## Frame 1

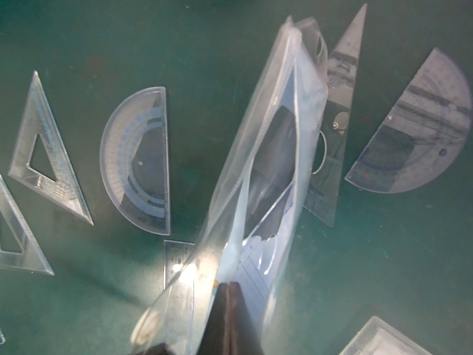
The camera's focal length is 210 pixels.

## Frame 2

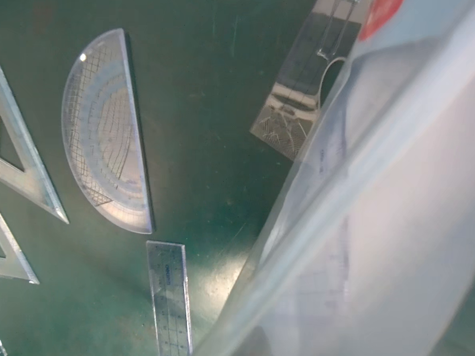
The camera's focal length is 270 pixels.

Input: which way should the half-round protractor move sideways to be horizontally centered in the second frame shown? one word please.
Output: Right
